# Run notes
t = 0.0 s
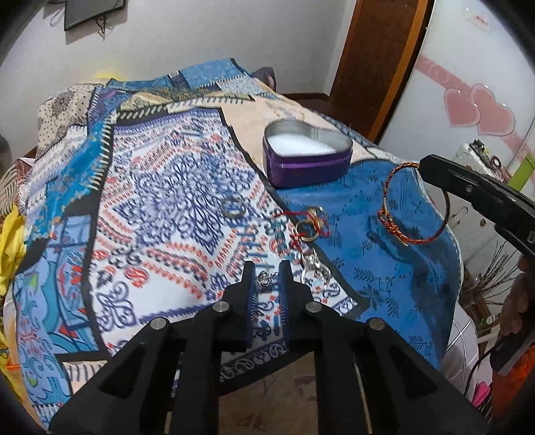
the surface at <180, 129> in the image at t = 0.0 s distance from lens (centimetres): 23.7
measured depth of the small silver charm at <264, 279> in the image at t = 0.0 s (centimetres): 13.6
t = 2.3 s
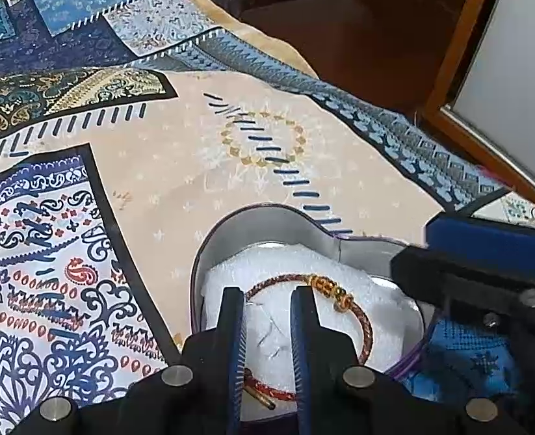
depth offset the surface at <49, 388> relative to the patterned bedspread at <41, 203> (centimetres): -5.6
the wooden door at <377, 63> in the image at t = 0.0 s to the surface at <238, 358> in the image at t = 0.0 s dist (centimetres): 205.9
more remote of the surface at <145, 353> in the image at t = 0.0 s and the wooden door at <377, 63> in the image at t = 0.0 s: wooden door at <377, 63> in the image at t = 0.0 s
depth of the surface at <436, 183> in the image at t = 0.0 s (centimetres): 9.8
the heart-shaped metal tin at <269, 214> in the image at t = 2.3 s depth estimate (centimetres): 18.1
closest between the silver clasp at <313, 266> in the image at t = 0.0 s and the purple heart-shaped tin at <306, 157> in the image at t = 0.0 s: silver clasp
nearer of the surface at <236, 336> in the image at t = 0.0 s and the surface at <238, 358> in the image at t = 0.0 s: surface at <236, 336> in the image at t = 0.0 s
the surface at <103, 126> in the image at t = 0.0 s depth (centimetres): 19.9
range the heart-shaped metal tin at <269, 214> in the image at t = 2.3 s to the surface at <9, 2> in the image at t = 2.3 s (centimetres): 68.5
